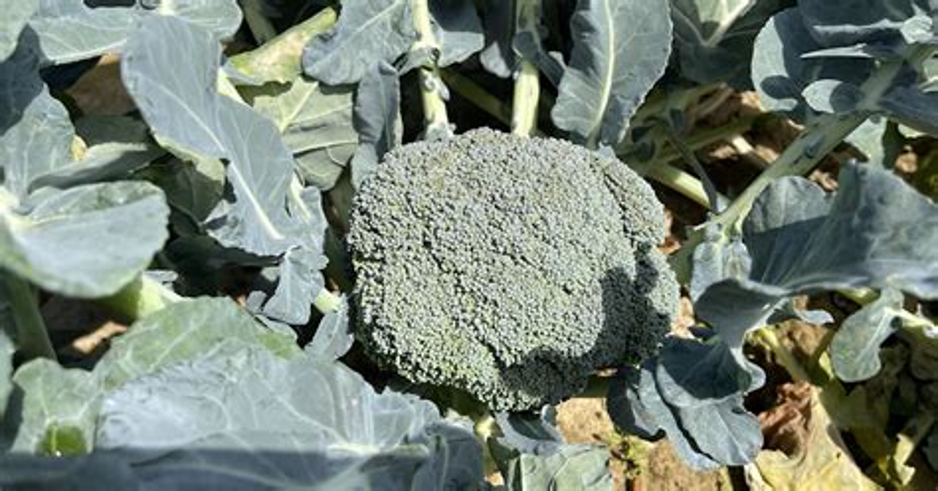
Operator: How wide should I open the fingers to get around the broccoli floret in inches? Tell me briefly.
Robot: Looks like 6 inches.
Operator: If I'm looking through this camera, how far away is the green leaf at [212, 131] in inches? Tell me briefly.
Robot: I'd say 32 inches.
